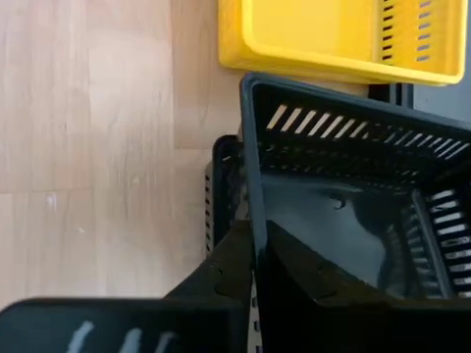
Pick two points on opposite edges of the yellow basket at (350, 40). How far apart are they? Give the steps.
Actual size ~ 14.8 cm
Edge pixels: (219, 42), (465, 42)
Size in the image = 465 - 219 = 246 px
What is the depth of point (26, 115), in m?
0.16
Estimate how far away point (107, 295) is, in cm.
18.1
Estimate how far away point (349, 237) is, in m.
0.17
